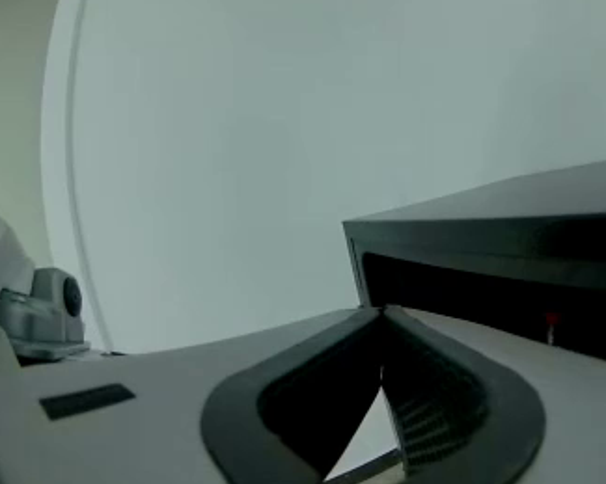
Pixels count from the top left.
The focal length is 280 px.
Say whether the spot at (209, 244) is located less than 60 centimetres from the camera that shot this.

no

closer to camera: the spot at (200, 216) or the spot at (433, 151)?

spot at (433, 151)

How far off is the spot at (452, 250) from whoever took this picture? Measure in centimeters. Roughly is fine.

16

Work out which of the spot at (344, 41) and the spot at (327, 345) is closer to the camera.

spot at (327, 345)

